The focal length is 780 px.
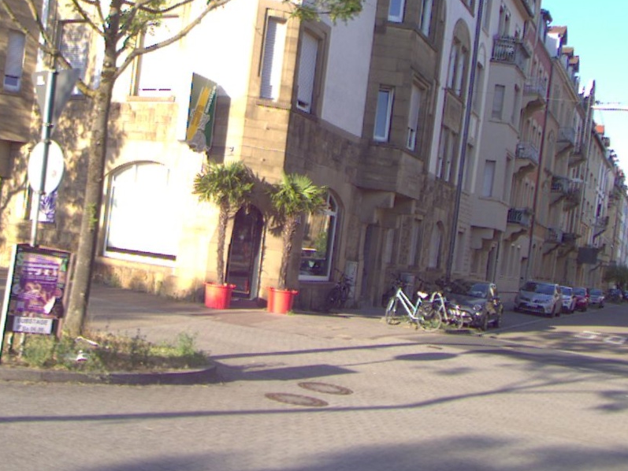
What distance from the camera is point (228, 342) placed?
13.9m

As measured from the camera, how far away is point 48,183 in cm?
830

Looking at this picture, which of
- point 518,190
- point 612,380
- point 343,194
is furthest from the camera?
point 518,190

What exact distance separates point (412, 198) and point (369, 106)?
3.54 metres

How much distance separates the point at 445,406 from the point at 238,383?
2818 mm

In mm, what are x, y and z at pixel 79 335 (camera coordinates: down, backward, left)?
(1256, -9778, 3042)

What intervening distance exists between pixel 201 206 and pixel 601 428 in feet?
37.3

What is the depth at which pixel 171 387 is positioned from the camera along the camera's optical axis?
29.0 feet

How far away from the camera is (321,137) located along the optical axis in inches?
836

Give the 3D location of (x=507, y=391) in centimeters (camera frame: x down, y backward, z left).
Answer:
(231, -1242, -292)

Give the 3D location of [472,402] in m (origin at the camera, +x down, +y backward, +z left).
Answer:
(2.24, -11.20, -2.18)

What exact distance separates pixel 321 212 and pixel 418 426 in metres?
10.5

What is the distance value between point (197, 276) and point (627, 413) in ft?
34.8

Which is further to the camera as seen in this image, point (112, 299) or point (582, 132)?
point (582, 132)

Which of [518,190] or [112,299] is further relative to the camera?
[518,190]

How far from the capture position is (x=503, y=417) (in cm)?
1048

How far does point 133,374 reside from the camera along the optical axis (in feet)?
28.3

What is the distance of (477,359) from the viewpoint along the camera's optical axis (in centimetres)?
1555

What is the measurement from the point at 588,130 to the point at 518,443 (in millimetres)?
70107

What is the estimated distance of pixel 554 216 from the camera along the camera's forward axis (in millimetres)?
62795

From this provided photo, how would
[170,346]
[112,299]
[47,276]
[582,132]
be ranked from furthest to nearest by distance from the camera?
[582,132], [112,299], [170,346], [47,276]

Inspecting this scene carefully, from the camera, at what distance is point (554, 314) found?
38.8 m

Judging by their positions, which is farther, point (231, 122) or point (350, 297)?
point (350, 297)
